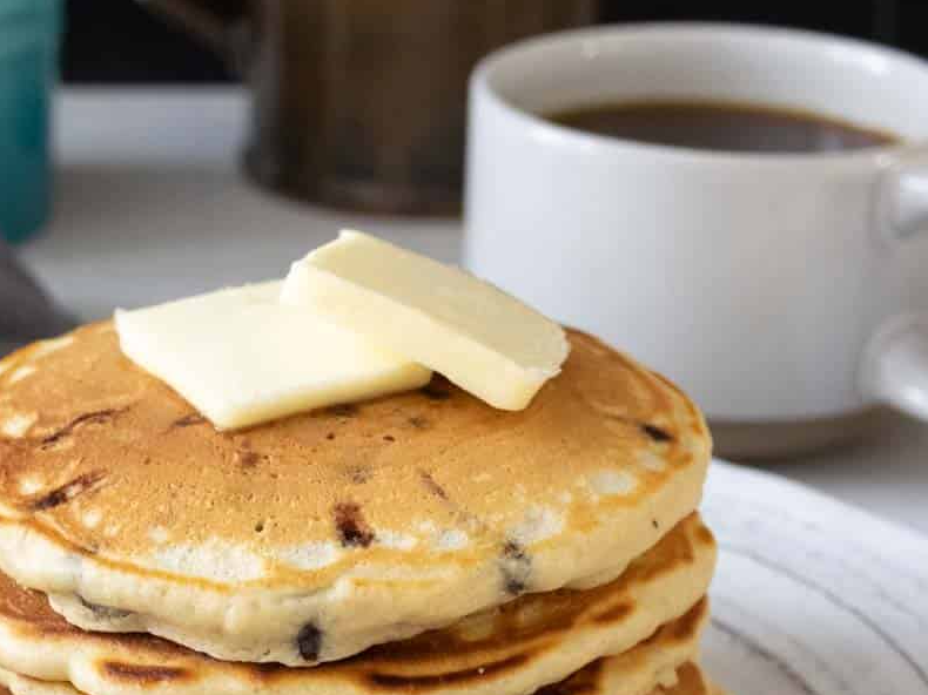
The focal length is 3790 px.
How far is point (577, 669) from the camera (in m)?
0.554
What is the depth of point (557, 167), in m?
0.704
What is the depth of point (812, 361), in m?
0.701
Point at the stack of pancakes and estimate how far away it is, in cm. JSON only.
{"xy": [330, 667], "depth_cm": 54.0}
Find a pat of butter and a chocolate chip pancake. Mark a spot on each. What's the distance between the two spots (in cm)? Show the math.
Pat of butter: pixel (259, 355), depth ≈ 57.7 cm
Chocolate chip pancake: pixel (298, 693), depth ≈ 53.7 cm
Gap across the image ≈ 4.7 cm
Depth gap = 57.7 - 53.7 = 4.0 cm
Straight-line distance = √(gap across the image² + depth gap²) = √(4.7² + 4.0²) = 6.2 cm
